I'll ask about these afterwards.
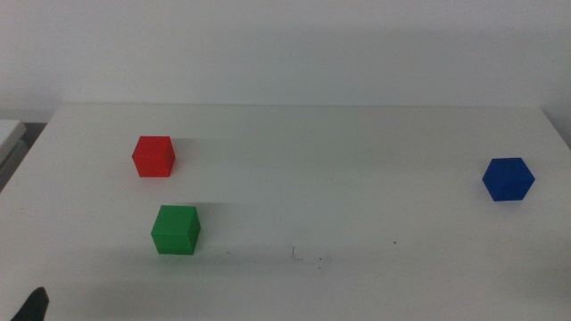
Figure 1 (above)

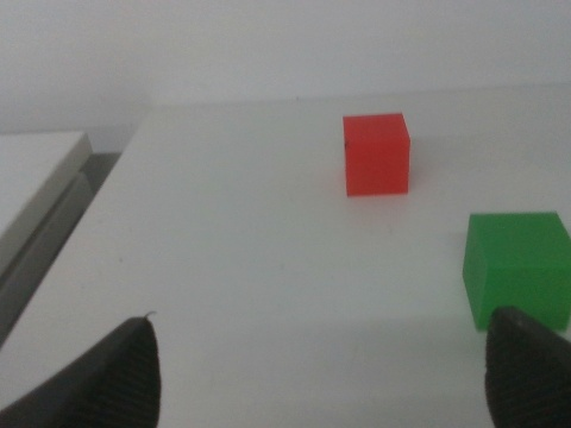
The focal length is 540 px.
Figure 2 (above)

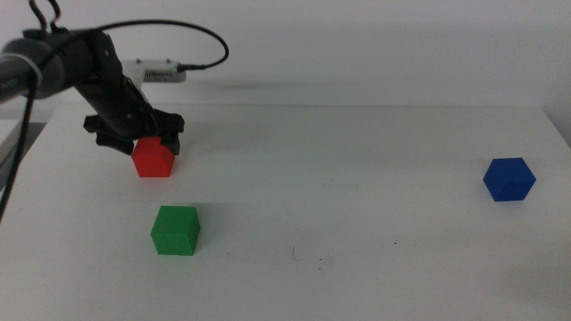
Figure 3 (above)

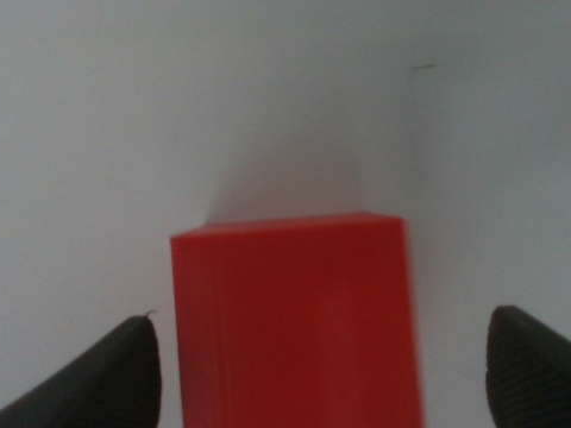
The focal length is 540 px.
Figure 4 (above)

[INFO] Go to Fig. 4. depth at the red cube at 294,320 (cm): 13.3
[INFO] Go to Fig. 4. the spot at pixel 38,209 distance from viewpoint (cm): 17.4
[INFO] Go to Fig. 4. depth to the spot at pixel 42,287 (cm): 17.3
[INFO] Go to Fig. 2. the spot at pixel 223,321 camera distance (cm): 33.9
